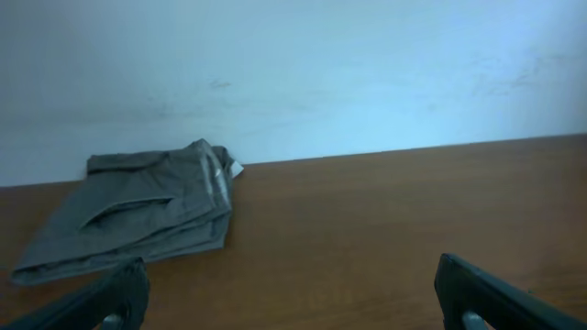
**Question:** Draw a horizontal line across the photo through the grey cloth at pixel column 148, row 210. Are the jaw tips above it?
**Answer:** No.

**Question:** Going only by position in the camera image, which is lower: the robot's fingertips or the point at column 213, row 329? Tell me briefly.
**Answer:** The point at column 213, row 329 is lower in the camera image.

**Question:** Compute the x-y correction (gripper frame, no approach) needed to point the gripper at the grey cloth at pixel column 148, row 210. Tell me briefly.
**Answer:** The gripper should go 20.7cm left and 17.0cm down.

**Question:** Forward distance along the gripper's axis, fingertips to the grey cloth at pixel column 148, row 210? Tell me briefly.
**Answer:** 27.9cm forward.

